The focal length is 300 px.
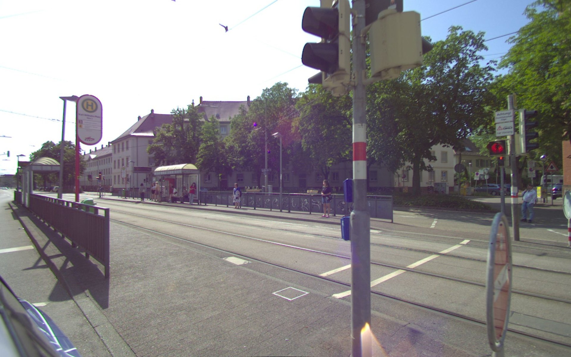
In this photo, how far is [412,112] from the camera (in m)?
18.0

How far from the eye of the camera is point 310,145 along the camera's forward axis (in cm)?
2794

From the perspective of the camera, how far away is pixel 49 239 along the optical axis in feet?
24.7

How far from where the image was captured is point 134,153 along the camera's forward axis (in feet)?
174

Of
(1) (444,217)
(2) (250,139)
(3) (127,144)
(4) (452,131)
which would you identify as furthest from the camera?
(3) (127,144)

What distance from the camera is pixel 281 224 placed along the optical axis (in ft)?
38.2

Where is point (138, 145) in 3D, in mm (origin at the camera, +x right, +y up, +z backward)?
(-25678, 5651, -53398)

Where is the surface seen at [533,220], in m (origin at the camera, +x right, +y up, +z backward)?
(10.95, -1.81, -12.88)

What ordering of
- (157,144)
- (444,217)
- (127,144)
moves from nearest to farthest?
(444,217) < (157,144) < (127,144)

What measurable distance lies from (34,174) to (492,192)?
158ft

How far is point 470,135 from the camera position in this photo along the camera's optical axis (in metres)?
20.2

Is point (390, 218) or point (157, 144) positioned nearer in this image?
point (390, 218)

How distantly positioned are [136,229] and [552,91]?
21.8 metres

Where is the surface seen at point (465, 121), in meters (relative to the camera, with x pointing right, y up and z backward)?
(10.89, 3.20, -17.54)

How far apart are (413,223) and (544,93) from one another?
42.2 ft

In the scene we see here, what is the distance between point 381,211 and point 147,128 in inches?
2149

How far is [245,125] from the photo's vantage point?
4029 cm

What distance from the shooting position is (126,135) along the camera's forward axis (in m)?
59.3

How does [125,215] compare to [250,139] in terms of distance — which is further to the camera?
[250,139]

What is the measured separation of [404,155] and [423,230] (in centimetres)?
990

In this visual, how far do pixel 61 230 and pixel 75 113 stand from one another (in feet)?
9.35

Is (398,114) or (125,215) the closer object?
(125,215)

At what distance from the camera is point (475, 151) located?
5845 cm
